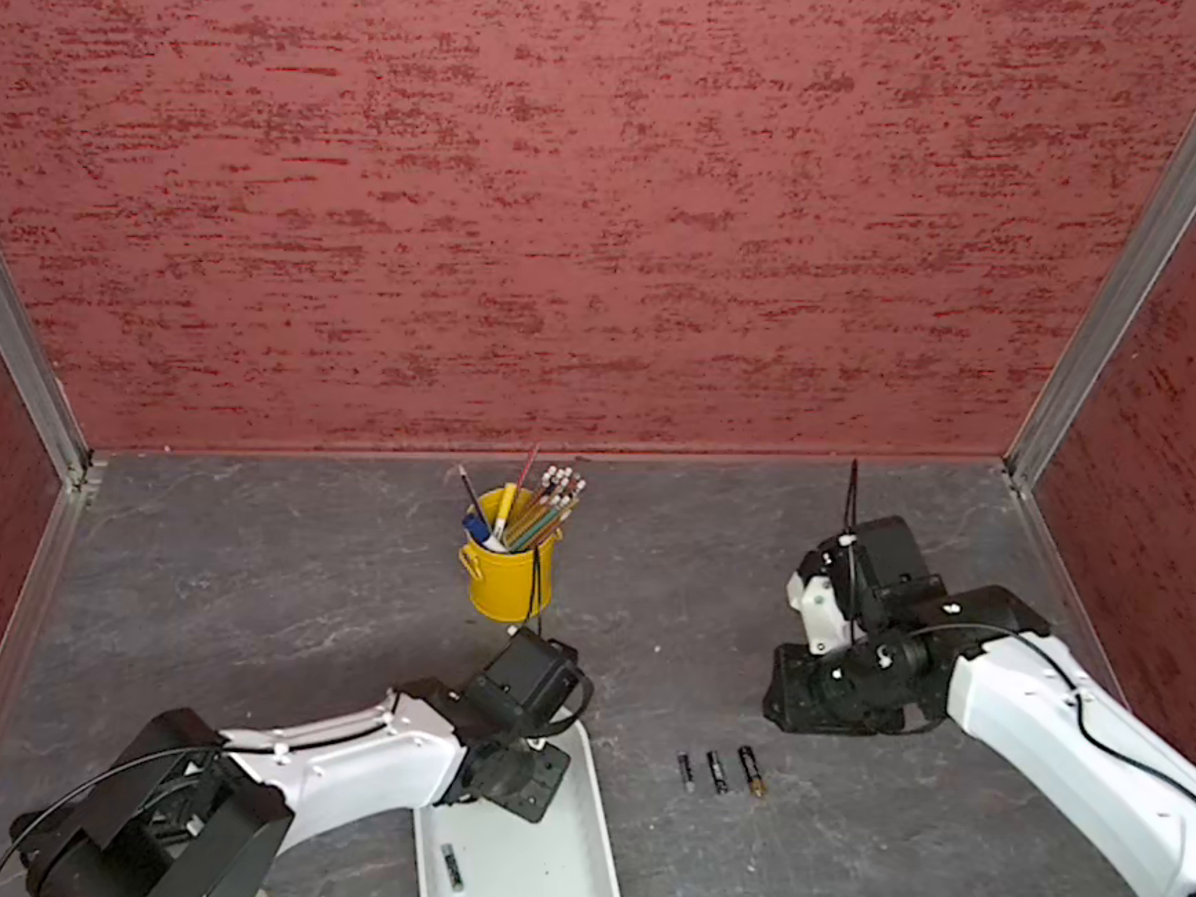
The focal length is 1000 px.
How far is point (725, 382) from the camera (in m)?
1.184
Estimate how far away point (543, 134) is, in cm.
94.1
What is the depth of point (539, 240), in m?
1.028
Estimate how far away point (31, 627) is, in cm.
111.2
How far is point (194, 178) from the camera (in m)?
0.980
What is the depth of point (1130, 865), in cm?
49.5
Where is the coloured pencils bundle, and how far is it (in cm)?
(525, 514), 100.6 cm
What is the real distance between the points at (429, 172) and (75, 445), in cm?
58.1
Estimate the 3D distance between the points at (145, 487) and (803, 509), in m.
0.794
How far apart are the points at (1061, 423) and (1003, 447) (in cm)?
7.8
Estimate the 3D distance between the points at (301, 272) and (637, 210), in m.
0.358
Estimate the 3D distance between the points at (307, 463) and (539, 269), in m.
0.384
